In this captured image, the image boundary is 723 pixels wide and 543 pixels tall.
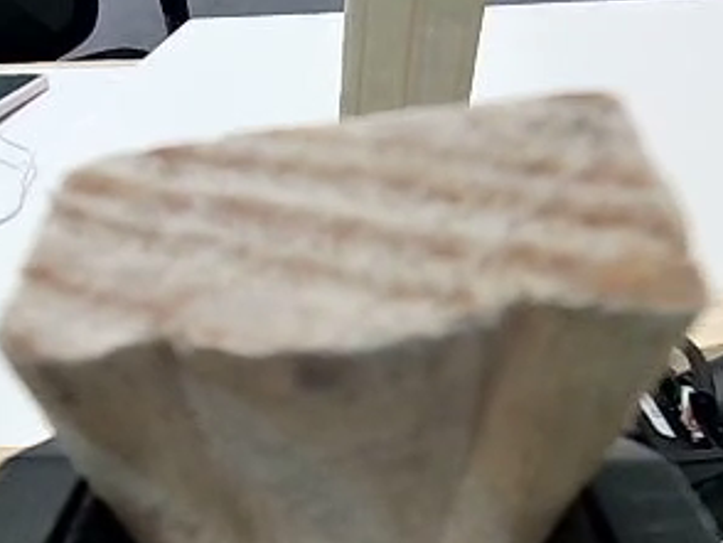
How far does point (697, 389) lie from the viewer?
0.714 ft

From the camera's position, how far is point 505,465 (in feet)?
0.199

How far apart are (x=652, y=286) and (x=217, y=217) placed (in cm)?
3.3

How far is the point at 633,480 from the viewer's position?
2.65 inches

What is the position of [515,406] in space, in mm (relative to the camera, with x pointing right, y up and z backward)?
(12, -11, -57)

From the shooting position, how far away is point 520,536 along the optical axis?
70 mm

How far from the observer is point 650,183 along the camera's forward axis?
59mm

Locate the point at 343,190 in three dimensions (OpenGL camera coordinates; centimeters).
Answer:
(-0.2, 0.6, -6.1)

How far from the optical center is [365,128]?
2.57 inches

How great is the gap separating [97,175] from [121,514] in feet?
0.100

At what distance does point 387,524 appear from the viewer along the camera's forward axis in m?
0.063

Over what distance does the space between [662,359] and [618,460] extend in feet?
0.060

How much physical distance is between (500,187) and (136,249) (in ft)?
0.095

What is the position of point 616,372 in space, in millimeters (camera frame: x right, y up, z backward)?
(19, -8, -56)

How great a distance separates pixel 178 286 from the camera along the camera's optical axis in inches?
2.20

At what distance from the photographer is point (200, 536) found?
6.7 cm
